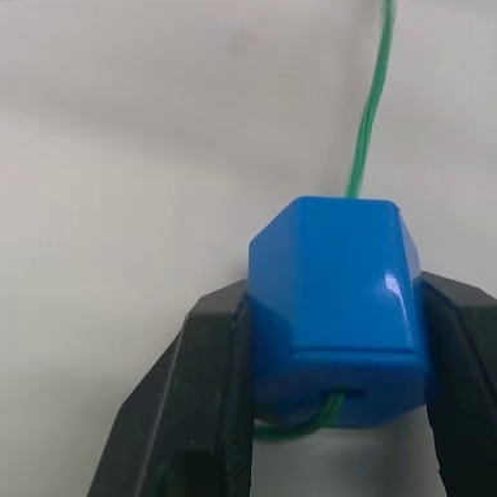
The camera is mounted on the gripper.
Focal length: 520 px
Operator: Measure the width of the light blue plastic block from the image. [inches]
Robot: roughly 1.1in
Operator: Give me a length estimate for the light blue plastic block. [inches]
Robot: roughly 1.6in
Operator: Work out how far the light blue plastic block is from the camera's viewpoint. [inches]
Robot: roughly 3.3in
